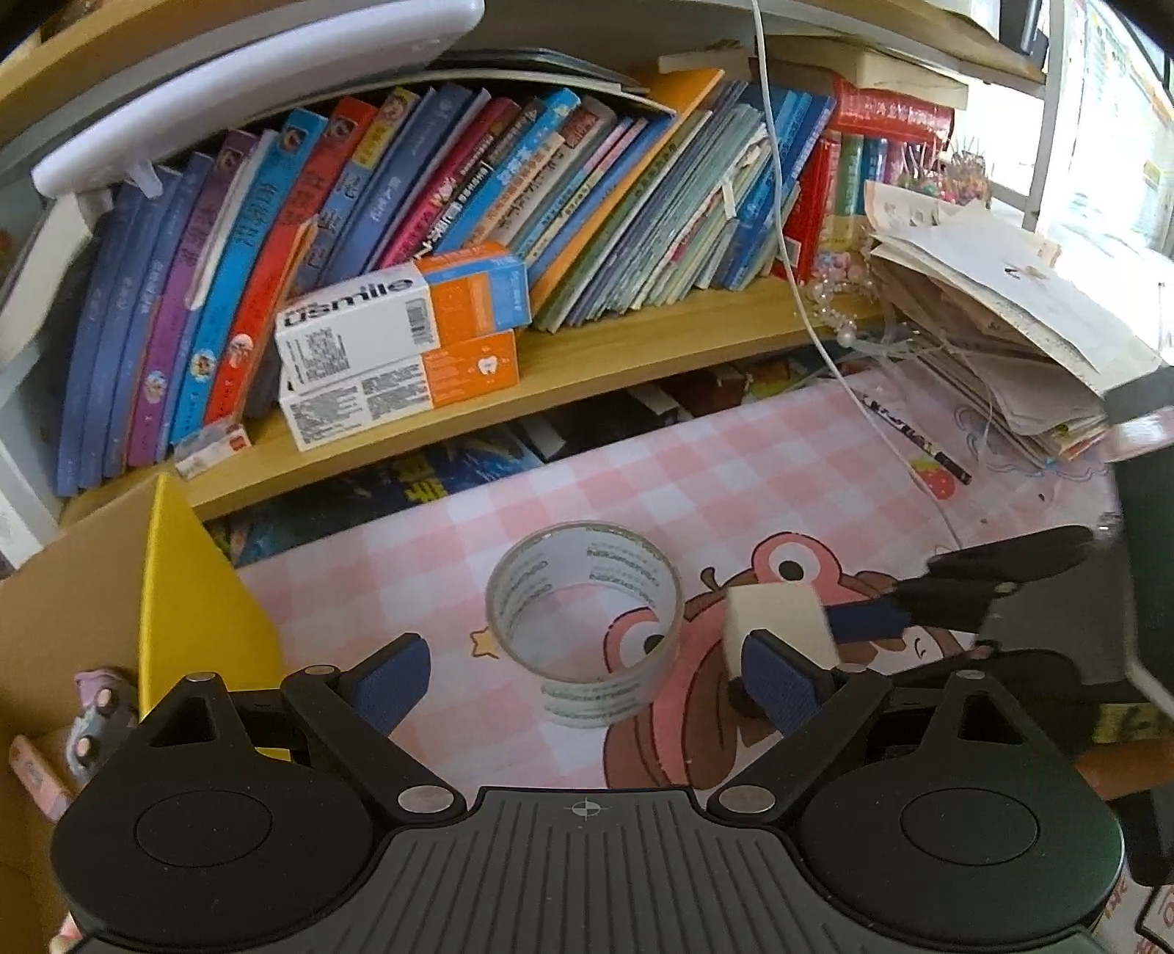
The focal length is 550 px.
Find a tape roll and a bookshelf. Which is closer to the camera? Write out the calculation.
Tape roll: at (569, 555), depth ≈ 26.3 cm
Bookshelf: at (711, 326), depth ≈ 39.2 cm
Comparison: 26.3 < 39.2
Answer: tape roll
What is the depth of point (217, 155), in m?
0.211
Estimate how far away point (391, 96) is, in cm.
23.7
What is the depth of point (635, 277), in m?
0.382
